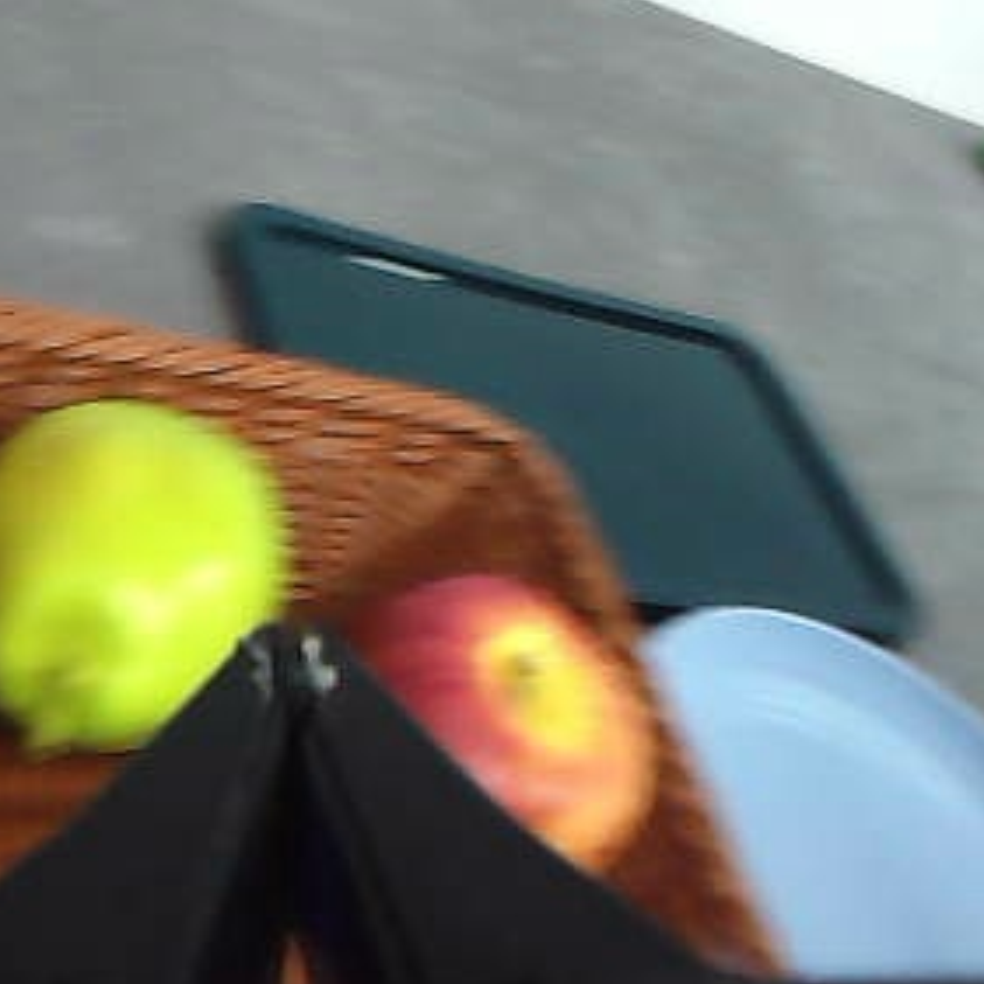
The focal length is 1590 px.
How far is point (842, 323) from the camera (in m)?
0.750
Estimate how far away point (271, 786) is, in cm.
10.7
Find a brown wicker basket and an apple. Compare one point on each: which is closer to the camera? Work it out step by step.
Brown wicker basket: pixel (411, 484), depth ≈ 42.6 cm
Apple: pixel (481, 653), depth ≈ 33.5 cm
Depths: 33.5 < 42.6
Answer: apple
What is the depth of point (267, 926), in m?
0.110
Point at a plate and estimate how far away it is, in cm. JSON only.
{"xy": [908, 845], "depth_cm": 49.1}
